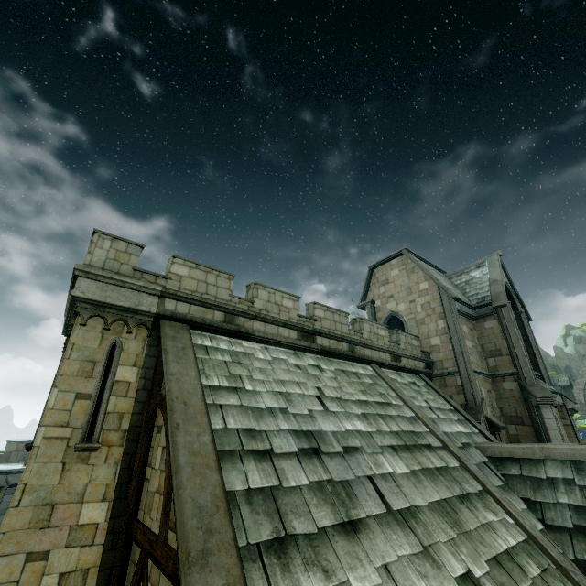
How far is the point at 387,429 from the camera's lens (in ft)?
31.0

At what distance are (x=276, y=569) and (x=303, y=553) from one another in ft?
1.98

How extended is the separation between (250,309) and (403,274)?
1360 centimetres

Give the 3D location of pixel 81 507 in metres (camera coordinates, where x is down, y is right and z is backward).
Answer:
(4.57, -4.49, -6.23)

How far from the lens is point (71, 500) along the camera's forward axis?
20.3ft

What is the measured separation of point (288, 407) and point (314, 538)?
10.3 feet

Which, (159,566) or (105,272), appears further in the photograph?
(105,272)

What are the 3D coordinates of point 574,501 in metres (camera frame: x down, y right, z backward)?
(6.22, 8.40, -8.74)

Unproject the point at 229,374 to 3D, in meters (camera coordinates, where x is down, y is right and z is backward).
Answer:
(2.22, -1.74, -8.02)

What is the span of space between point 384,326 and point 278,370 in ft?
25.9

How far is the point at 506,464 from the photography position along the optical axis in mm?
10516

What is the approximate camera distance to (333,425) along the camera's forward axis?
8.26m

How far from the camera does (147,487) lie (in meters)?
6.32

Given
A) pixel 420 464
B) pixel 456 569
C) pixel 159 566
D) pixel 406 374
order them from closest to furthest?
pixel 159 566 < pixel 456 569 < pixel 420 464 < pixel 406 374

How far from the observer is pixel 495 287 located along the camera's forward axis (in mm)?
18297

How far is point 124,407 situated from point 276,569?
514 cm

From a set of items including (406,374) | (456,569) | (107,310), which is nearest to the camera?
(456,569)

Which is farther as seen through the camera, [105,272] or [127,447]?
[105,272]

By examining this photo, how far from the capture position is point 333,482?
6.40 m

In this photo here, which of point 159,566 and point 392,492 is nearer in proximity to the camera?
point 159,566

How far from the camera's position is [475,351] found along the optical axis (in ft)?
56.0

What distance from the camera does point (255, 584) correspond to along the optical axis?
4.09m

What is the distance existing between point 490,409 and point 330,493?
1366 cm
